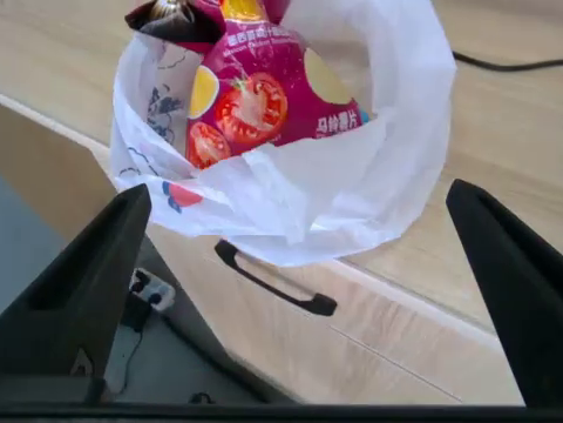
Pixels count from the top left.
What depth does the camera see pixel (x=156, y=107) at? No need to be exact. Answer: That's 36cm.
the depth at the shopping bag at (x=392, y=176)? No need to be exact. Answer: The camera is 26cm from the shopping bag at (x=392, y=176).
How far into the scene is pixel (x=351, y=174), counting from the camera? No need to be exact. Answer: Maybe 24cm.
